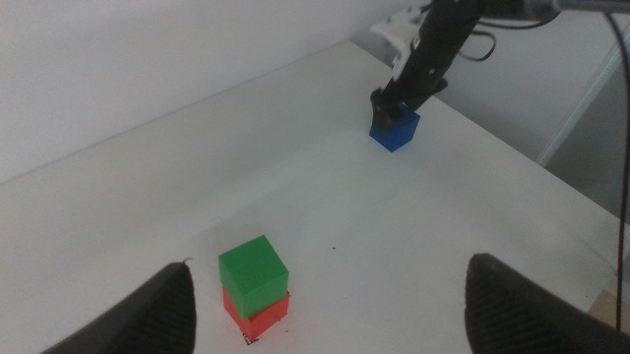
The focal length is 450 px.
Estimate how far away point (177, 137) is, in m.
0.694
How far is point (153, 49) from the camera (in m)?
0.631
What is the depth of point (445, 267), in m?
0.577
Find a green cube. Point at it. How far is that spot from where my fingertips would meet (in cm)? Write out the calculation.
Where the fingertips would meet: pixel (329, 293), depth ≈ 11.9 cm
Green cube: pixel (252, 269), depth ≈ 43.3 cm
Forward = object depth - fingertip depth = 43.3 - 11.9 = 31.4 cm
Right of the fingertips ≈ -6.4 cm
Down from the fingertips ≈ 5.9 cm
Total distance = sqrt(forward^2 + right^2 + down^2) = sqrt(31.4^2 + (-6.4)^2 + 5.9^2) = 32.6 cm
